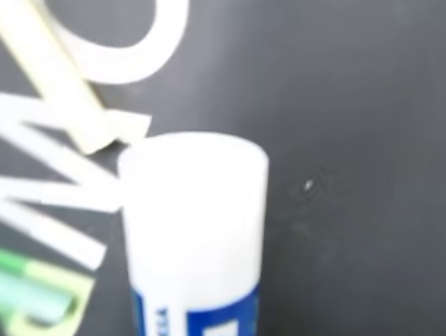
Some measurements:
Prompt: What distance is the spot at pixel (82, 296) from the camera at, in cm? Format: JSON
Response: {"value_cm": 14.4}

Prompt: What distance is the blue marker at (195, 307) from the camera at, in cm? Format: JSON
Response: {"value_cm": 8.2}

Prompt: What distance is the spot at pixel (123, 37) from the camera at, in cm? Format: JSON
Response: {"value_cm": 11.4}

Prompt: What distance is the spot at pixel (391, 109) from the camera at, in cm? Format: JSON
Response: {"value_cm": 12.3}

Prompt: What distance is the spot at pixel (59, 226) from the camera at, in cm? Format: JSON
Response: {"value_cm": 13.4}

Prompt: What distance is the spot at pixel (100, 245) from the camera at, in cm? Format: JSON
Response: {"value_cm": 13.7}

